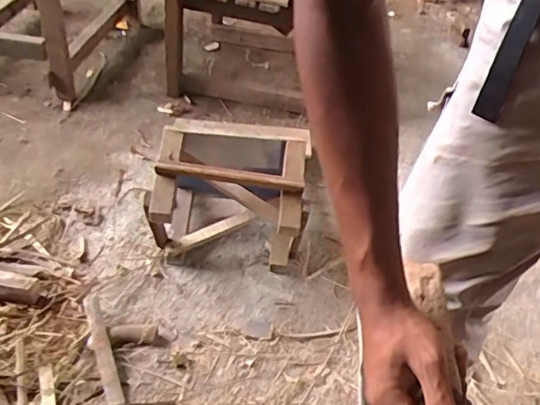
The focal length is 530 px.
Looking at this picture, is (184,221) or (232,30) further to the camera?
(232,30)

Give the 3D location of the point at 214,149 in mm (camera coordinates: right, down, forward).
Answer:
(-113, -108, 1100)

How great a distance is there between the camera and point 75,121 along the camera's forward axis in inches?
64.83

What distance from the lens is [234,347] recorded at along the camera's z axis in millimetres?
1043

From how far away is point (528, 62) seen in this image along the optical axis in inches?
17.81

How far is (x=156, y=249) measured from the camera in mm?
1253

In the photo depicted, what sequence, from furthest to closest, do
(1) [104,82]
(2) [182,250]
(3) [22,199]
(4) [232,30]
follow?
(4) [232,30] → (1) [104,82] → (3) [22,199] → (2) [182,250]

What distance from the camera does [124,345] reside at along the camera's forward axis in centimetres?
101.1

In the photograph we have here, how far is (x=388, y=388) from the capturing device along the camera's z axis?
0.402 metres

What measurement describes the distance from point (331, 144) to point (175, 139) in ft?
2.346

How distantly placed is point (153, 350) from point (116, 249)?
1.000ft

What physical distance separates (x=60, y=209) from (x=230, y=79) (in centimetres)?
80.2

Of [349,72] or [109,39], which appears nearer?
[349,72]

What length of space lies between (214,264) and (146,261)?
152 millimetres

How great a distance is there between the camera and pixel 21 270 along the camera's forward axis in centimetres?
113.3

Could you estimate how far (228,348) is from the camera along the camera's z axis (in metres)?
1.039

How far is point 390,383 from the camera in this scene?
1.319 feet

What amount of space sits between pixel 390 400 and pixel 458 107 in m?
0.286

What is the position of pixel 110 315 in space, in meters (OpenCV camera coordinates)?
(-0.322, 0.229, 1.076)

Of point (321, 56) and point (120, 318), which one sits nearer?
point (321, 56)

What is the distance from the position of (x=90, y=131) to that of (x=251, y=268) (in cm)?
70.2

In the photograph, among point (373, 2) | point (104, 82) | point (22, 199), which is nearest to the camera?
point (373, 2)

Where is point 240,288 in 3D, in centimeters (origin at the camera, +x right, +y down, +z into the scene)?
(-6.4, 19.0, 116.6)
